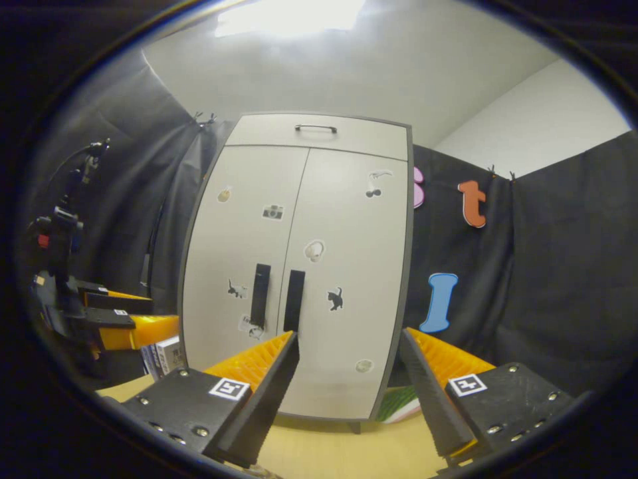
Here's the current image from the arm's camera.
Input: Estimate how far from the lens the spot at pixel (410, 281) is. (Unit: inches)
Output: Estimated at 31.4 in.
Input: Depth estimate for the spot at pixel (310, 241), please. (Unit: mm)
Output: The camera is 449 mm from the spot at pixel (310, 241).
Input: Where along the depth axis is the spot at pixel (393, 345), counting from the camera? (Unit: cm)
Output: That's 40.1 cm.
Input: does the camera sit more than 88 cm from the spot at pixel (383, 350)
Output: No.
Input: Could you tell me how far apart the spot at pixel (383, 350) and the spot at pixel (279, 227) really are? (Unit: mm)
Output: They're about 387 mm apart.
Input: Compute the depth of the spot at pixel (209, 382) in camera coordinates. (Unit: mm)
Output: I'd estimate 67 mm.
